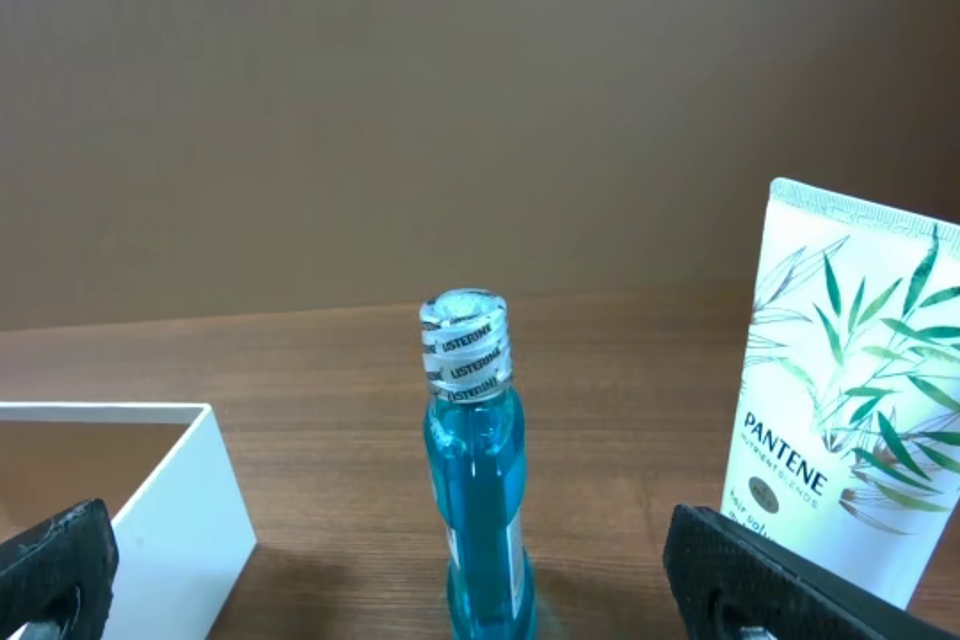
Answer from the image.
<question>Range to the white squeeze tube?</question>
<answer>13.9 cm.</answer>
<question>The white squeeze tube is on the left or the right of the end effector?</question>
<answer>Right.</answer>
